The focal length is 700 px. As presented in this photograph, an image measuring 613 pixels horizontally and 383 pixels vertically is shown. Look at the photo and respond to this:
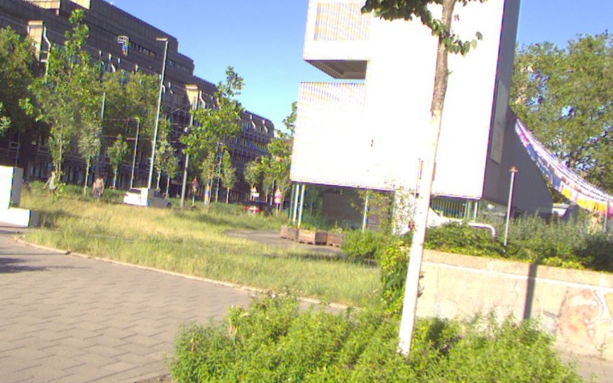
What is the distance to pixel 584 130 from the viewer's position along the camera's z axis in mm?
68723

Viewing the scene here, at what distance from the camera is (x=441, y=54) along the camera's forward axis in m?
5.50

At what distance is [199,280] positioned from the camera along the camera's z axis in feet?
34.2

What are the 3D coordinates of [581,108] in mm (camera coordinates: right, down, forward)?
(25385, -7368, 69201)

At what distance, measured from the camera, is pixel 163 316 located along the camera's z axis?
7264mm

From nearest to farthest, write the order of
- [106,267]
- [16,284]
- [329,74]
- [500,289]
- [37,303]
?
[37,303], [16,284], [500,289], [106,267], [329,74]

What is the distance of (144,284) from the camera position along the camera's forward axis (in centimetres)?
923

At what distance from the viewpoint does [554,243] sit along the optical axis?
1387 cm

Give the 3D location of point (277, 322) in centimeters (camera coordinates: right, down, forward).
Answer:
(-25, 102, 567)

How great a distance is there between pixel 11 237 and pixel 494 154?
25.1m

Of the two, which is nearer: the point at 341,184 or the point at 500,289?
the point at 500,289

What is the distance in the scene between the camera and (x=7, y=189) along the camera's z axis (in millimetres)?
17996

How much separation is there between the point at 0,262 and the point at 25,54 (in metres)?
72.9

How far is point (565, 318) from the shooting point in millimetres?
8507

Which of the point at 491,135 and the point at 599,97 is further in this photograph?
the point at 599,97

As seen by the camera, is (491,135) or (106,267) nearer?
(106,267)

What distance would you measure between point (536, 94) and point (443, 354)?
8131cm

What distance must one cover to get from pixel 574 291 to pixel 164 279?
5386mm

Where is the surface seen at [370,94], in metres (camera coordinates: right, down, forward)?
(3.01, -4.53, 34.80)

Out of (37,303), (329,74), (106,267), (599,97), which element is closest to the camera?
(37,303)

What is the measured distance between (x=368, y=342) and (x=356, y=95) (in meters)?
29.6

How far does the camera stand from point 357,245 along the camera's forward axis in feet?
79.9

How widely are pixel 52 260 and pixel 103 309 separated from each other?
3634 mm
